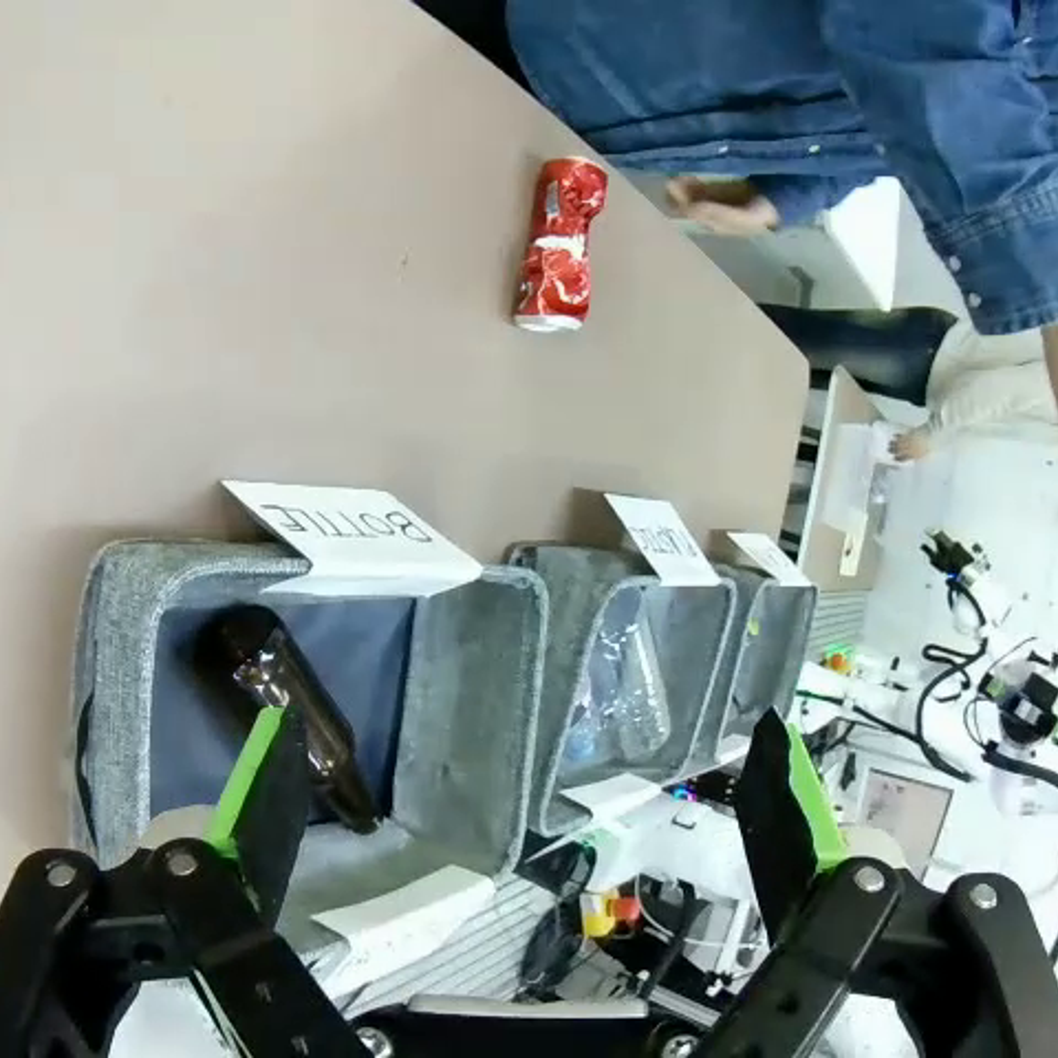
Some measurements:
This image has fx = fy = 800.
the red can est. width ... 4.6 cm
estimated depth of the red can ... 55.4 cm
